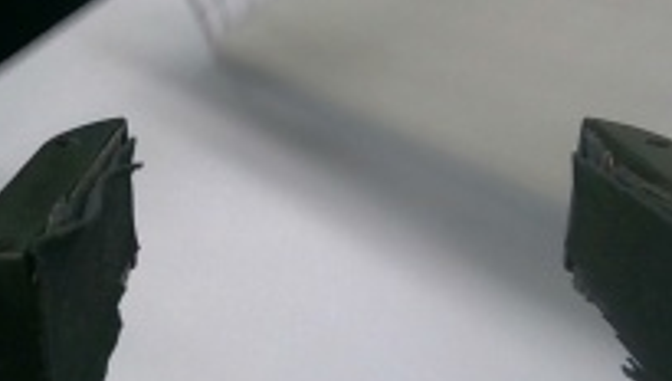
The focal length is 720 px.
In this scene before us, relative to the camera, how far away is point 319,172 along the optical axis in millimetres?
360

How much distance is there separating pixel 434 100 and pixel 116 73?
233mm

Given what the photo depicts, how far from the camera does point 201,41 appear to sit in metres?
0.472

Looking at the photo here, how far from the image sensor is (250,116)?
40.8 centimetres

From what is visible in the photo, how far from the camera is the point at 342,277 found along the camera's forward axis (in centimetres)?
31.2

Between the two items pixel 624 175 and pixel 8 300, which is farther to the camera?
pixel 624 175

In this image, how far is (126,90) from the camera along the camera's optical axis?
1.518ft

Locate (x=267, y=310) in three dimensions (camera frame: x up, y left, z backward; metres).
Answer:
(-0.051, 0.030, -0.313)

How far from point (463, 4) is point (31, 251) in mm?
376

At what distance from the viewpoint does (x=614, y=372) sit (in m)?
0.256

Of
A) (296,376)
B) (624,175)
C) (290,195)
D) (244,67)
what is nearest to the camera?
(624,175)

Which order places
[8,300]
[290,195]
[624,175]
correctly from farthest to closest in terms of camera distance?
1. [290,195]
2. [624,175]
3. [8,300]

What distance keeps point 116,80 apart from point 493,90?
0.256 m

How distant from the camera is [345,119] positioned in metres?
0.377

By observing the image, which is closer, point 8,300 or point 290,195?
point 8,300

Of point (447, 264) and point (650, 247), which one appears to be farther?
point (447, 264)

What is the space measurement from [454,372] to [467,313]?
2.5cm

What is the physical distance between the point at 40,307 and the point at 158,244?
0.304 m

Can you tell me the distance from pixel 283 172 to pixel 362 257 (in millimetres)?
75

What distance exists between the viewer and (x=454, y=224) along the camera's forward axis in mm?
313

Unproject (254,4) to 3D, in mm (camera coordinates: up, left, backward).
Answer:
(126, 56, -474)

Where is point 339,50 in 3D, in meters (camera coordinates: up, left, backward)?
(0.083, -0.001, -0.416)

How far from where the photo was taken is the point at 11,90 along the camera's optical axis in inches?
19.56
